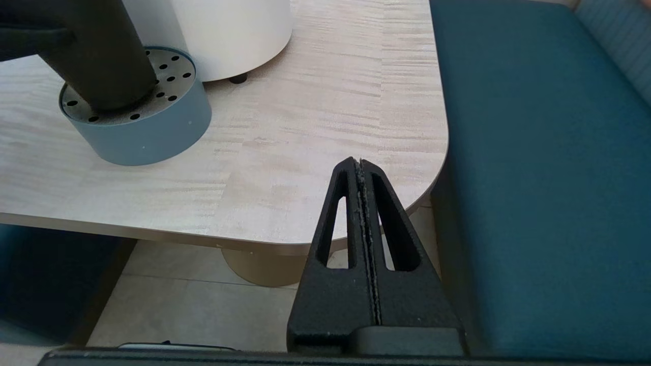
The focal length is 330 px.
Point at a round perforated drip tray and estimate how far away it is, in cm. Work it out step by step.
Position in the image: (153, 127)
Endpoints: (82, 136), (201, 84)
Apparent size = sqrt((201 - 82)**2 + (136 - 84)**2) = 130 px
Physical size ~ 11.1 cm
Depth = focal length * physical size / apparent size = 330 * 11.1 / 130 = 28.2 cm
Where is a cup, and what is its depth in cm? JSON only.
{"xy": [97, 61], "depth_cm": 24.1}
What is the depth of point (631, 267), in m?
0.557
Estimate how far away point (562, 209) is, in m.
0.630
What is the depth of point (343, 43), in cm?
43.1
